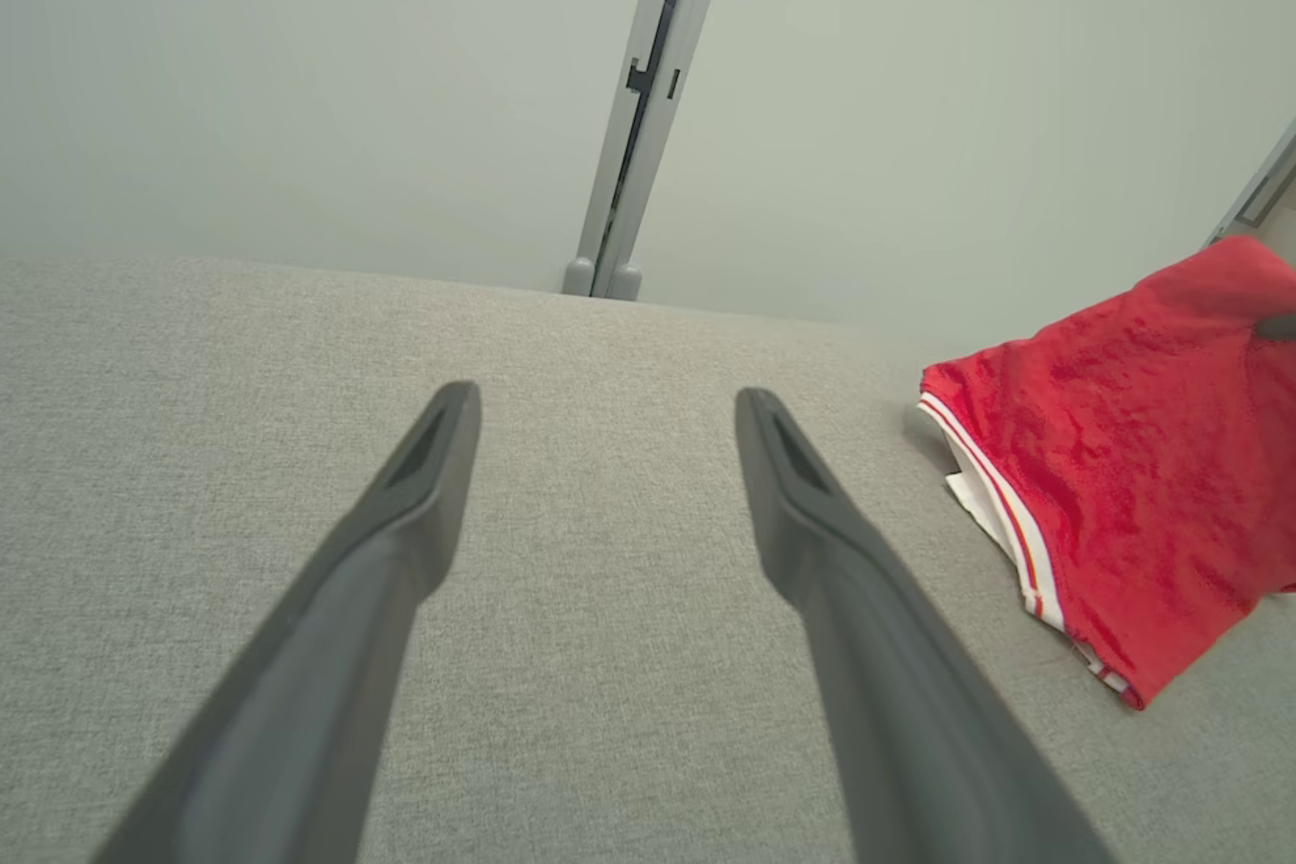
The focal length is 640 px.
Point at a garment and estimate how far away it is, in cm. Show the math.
Pixel: (1138, 496)
Edge pixels: (1085, 309), (1277, 592)
Apparent size = √((1277 − 1085)² + (592 − 309)²) = 342 px
Physical size ≈ 17.8 cm
Distance from the camera = focal length × physical size / apparent size = 640 × 17.8 / 342 = 33.3 cm
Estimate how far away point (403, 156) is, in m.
0.753
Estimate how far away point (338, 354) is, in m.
0.361
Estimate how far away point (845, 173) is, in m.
0.878
